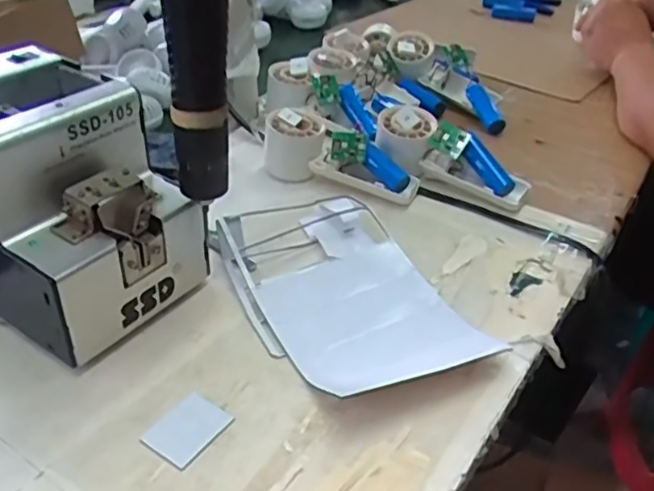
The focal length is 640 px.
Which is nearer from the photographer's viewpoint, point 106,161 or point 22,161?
point 22,161

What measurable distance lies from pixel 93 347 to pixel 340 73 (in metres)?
0.460

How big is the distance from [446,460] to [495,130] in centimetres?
44.4

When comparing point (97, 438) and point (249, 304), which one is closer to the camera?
point (97, 438)

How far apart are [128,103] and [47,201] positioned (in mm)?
87

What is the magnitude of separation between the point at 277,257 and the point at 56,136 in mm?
196

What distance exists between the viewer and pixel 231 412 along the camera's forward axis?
1.324 feet

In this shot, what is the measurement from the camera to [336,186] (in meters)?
0.619

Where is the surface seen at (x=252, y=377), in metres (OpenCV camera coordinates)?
(-0.049, 0.088, 0.428)

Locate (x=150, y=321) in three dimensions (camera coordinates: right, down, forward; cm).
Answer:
(-12.8, 5.5, 46.7)

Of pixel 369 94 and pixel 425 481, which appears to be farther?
pixel 369 94

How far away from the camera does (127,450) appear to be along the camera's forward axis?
0.377 metres

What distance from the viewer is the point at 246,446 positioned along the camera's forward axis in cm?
38.2

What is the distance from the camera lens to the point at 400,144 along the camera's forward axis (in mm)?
614

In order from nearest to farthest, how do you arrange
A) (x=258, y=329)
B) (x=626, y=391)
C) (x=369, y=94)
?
(x=258, y=329), (x=369, y=94), (x=626, y=391)

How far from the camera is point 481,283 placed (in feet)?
1.672

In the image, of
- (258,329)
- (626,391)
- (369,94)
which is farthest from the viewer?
(626,391)

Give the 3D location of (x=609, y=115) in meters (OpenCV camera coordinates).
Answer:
(0.334, -0.153, 0.760)

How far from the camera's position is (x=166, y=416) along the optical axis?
15.59 inches

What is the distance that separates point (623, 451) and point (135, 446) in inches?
36.94

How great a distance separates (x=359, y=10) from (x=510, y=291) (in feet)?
3.271

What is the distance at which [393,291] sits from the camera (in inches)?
19.26

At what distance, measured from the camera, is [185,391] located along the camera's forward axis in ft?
1.352
